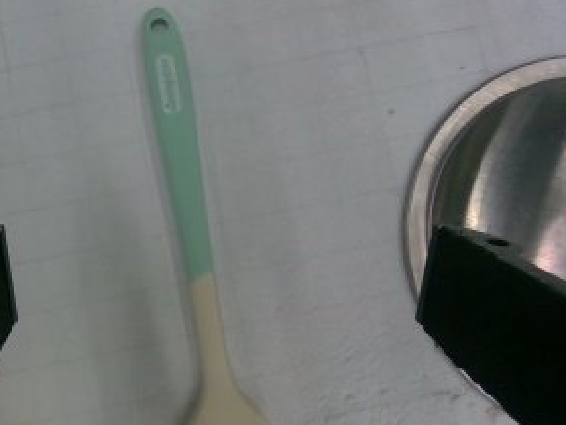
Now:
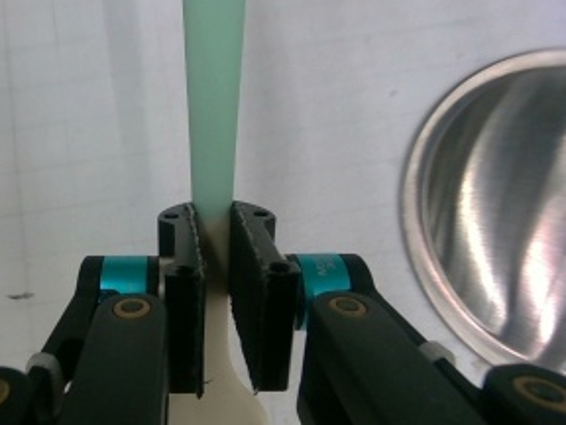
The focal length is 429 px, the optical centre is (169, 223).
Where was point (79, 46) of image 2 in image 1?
[34, 70]
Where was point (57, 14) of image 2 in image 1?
[7, 33]
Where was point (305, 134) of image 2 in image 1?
[296, 164]
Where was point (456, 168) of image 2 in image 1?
[461, 198]
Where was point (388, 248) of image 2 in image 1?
[391, 289]
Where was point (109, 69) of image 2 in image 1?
[70, 97]
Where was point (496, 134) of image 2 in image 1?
[504, 156]
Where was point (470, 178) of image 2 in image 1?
[476, 210]
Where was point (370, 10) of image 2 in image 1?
[362, 18]
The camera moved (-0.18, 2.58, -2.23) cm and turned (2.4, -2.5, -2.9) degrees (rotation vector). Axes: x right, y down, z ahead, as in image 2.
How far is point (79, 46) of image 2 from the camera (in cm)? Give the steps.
Match in image 1: (34, 70)
Lens distortion: small
Without the rotation = (34, 70) rotated by (-2.4, 2.5, 2.9) degrees = (63, 86)
Shift in y = 86 - 46 = 40 px
Pixels from centre = 86 - 223 = -137 px
Depth = (focal length × move down - pixels from centre × move ahead) / shift = (429 × 2.58 - (-137) × (-2.23)) / 40 = (1106.82 - 305.51) / 40 = 801.31 / 40 = 20.0 cm
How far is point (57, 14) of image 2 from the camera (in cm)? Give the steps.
Match in image 1: (7, 33)
Lens distortion: small
Without the rotation = (7, 33) rotated by (-2.4, 2.5, 2.9) degrees = (40, 50)
Shift in y = 50 - 14 = 36 px
Pixels from centre = 50 - 223 = -173 px
Depth = (focal length × move down - pixels from centre × move ahead) / shift = (429 × 2.58 - (-173) × (-2.23)) / 36 = (1106.82 - 385.79) / 36 = 721.03 / 36 = 20.0 cm
